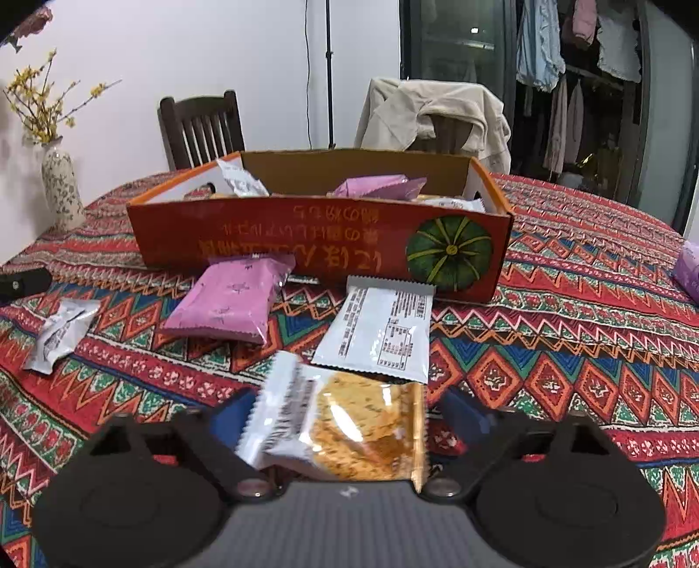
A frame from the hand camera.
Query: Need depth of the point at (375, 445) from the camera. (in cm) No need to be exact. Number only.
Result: 11
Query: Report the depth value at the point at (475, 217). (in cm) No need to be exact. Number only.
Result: 19
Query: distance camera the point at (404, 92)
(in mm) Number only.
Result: 936
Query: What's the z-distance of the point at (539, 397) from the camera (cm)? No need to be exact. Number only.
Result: 15
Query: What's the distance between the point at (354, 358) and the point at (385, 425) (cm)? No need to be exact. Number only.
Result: 7
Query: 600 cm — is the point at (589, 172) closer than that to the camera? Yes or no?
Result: yes
